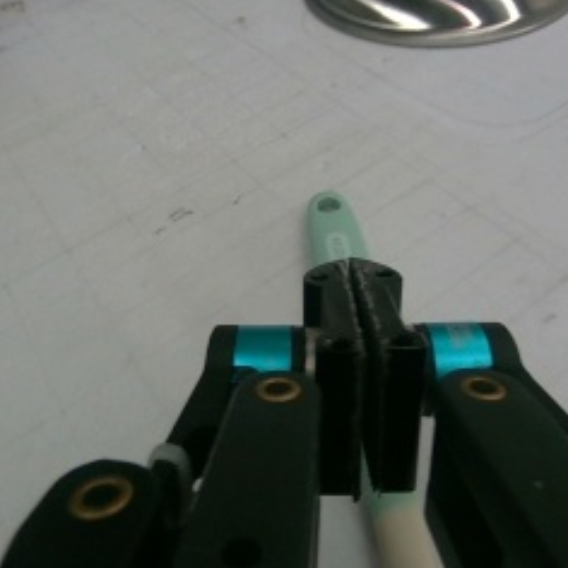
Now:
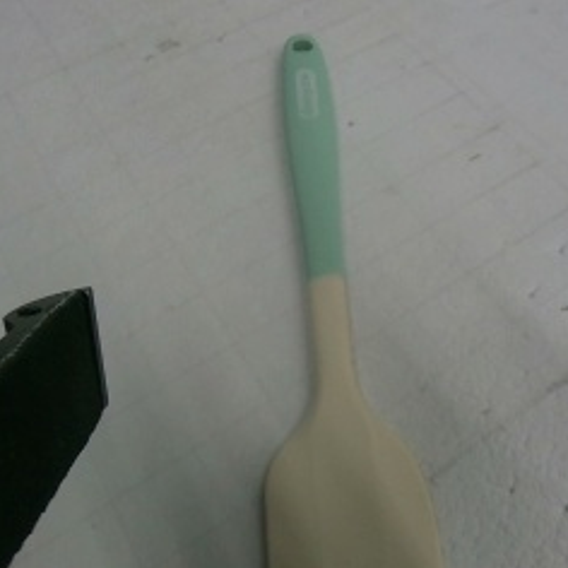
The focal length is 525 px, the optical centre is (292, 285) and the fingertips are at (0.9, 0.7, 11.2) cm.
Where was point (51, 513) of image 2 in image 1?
out of view
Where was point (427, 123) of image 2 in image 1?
[484, 281]
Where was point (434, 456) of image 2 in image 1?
out of view
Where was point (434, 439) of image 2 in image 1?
out of view
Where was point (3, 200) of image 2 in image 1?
out of view
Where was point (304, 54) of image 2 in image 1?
[332, 213]
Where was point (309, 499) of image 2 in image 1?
out of view
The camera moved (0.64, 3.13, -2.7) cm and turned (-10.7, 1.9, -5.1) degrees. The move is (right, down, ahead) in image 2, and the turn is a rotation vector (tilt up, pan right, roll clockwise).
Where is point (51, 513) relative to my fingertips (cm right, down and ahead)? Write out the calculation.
Match in image 1: out of view, so can't triangulate
Depth ≈ 13.1 cm
Right of the camera = (x - centre x) × depth / focal length = (51 - 292) × 13.1 / 525 = -6.0 cm
Down from the camera = (y - centre y) × depth / focal length = (513 - 285) × 13.1 / 525 = 5.7 cm
From the fingertips = (right, down, depth) - fingertips = (-6.0, 5.7, 13.1) - (0.9, 0.7, 11.2) = (-6.9, 5.0, 1.9) cm
Would the fingertips close on that exact spot? no
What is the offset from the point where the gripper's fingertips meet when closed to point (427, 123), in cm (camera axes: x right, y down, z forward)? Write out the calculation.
Match in image 1: (484, 281)
Lens distortion: small
Corrected for the turn = (484, 281) rotated by (10.7, -1.9, 5.1) degrees = (471, 199)
Parallax in y = 199 - 123 = 76 px
Pixels from centre = 199 - 285 = -86 px
Depth = (focal length × move down - pixels from centre × move ahead) / parallax = (525 × 3.13 - (-86) × (-2.7)) / 76 = (1643.25 - 232.2) / 76 = 1411.05 / 76 = 18.6 cm
Right of the camera = (x - centre x) × depth / focal length = (427 - 292) × 18.6 / 525 = 4.8 cm
Down from the camera = (y - centre y) × depth / focal length = (123 - 285) × 18.6 / 525 = -5.7 cm
From the fingertips = (right, down, depth) - fingertips = (4.8, -5.7, 18.6) - (0.9, 0.7, 11.2) = (3.9, -6.4, 7.4) cm
Would the fingertips close on that exact spot? no
